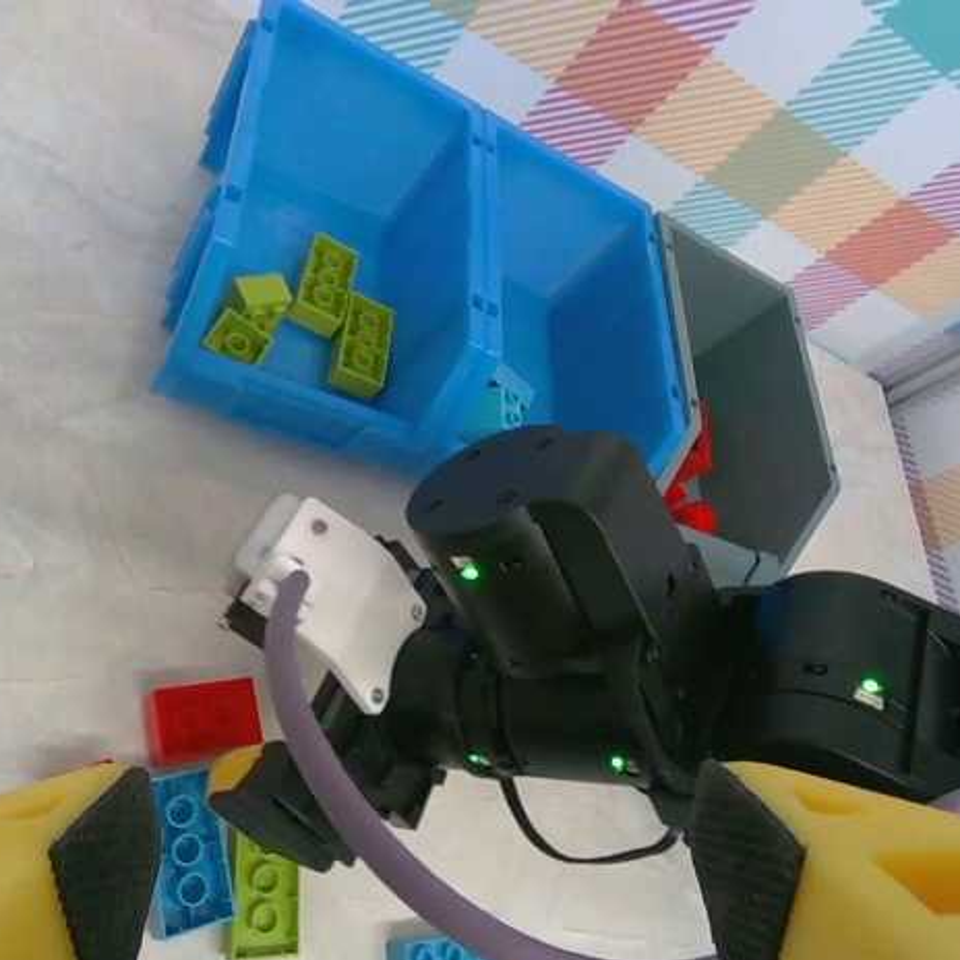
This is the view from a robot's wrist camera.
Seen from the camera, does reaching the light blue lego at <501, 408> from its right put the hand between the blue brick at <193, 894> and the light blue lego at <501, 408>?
no

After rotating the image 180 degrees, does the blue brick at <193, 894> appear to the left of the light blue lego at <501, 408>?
no

